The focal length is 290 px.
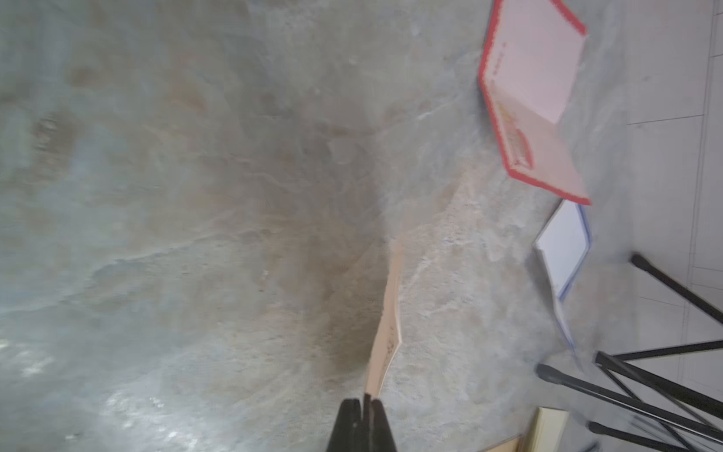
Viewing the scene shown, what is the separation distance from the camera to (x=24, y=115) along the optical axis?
10.2 cm

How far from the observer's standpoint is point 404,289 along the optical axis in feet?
0.687

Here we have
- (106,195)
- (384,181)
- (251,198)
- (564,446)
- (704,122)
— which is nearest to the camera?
(106,195)

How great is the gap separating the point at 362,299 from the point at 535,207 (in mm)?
208

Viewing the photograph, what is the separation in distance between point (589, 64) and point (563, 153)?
0.327 feet

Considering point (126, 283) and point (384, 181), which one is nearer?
point (126, 283)

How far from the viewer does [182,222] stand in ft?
0.425

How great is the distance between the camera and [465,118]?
216 mm

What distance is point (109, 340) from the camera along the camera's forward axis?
121 mm

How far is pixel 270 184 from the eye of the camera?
14.8 cm

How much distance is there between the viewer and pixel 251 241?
0.147 m

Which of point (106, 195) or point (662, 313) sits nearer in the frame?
point (106, 195)

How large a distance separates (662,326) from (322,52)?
0.753 metres

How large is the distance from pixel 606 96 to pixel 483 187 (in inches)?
8.54

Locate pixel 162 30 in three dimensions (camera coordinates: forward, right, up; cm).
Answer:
(11.9, -7.7, 7.1)

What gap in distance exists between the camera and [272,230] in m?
0.152

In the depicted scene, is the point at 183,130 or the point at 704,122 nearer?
the point at 183,130

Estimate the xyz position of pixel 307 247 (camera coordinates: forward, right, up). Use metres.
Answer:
(0.164, -0.031, -0.012)

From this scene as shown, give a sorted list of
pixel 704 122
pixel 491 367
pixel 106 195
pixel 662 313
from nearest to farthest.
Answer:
pixel 106 195
pixel 491 367
pixel 704 122
pixel 662 313

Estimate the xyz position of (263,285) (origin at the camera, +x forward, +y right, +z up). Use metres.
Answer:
(0.153, -0.052, -0.030)

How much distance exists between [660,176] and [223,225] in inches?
22.63

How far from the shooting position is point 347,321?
7.32 inches

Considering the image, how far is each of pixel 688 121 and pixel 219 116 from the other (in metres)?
0.533
